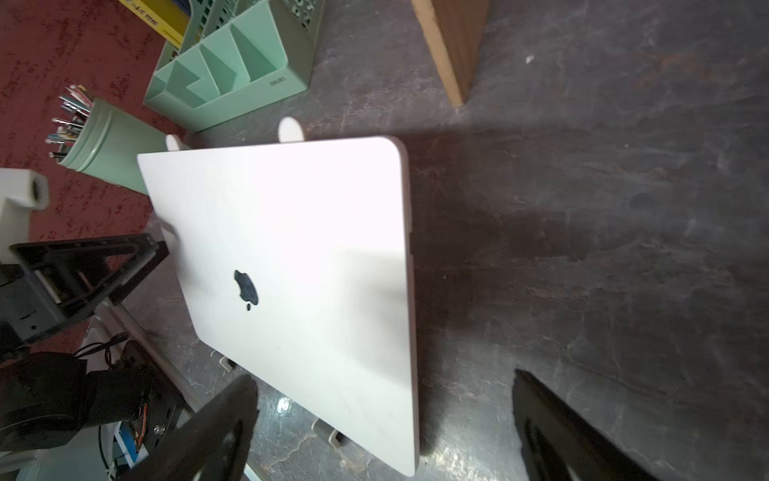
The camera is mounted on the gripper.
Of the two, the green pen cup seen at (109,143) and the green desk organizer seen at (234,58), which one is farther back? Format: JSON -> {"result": "green desk organizer"}
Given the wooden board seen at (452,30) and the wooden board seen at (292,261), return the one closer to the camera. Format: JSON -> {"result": "wooden board seen at (292,261)"}
